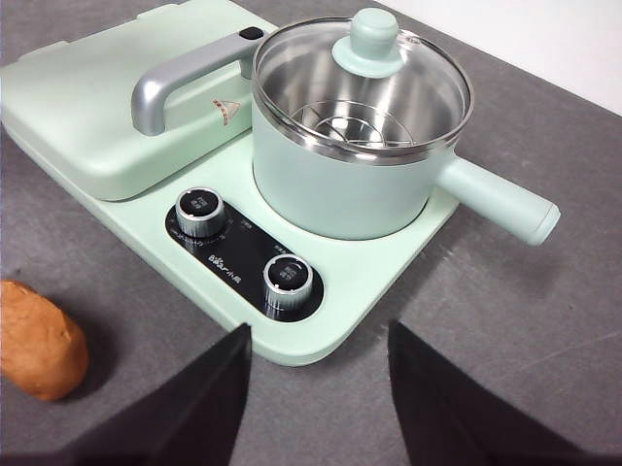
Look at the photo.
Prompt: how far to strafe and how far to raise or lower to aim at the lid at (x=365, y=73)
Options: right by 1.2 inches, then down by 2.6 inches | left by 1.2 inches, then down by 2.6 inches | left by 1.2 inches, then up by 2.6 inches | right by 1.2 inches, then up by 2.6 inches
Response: right by 1.2 inches, then up by 2.6 inches

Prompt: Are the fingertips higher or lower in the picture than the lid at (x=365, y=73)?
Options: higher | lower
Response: lower

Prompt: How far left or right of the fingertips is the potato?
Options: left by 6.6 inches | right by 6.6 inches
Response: left by 6.6 inches

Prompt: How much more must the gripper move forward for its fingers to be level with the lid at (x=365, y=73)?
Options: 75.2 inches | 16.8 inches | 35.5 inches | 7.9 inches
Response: 7.9 inches

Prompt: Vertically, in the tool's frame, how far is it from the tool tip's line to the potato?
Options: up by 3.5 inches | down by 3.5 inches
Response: down by 3.5 inches

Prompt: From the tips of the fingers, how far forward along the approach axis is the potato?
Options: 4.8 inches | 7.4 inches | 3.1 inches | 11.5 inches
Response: 4.8 inches

